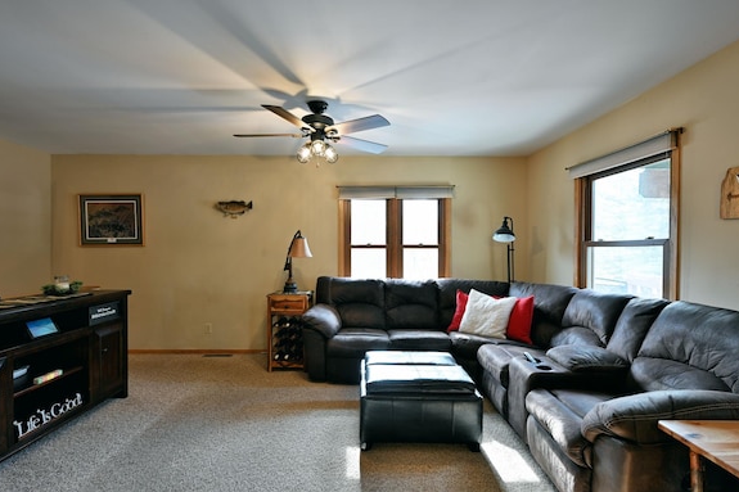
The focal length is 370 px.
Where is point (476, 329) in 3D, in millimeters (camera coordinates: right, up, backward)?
(1079, -850, -3781)

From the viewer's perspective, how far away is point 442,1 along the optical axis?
1.80 meters

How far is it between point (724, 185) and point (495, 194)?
267 centimetres

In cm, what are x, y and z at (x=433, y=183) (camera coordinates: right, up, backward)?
(82, 81, -482)

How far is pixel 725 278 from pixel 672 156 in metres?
0.89

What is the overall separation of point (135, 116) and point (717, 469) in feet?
14.6

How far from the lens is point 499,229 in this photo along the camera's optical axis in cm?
452

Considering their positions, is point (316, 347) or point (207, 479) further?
point (316, 347)

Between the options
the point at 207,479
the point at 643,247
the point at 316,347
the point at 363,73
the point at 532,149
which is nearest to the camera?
the point at 207,479

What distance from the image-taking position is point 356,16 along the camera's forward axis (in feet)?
6.29

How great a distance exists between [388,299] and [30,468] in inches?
128

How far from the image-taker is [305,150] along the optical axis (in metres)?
2.89

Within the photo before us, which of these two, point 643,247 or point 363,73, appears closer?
point 363,73

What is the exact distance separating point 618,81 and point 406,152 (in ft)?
7.72

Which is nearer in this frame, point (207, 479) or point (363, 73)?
point (207, 479)

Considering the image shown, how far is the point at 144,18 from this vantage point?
1925 mm

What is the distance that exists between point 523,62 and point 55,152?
5293 millimetres

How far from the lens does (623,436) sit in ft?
5.06

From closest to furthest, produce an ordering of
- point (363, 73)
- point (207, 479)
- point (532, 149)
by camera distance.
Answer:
point (207, 479) → point (363, 73) → point (532, 149)

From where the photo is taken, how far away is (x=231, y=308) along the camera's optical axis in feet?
15.5

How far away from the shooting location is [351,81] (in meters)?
2.64

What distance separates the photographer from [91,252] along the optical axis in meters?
4.70

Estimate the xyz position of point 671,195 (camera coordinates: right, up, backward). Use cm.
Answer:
(210, 35, -263)
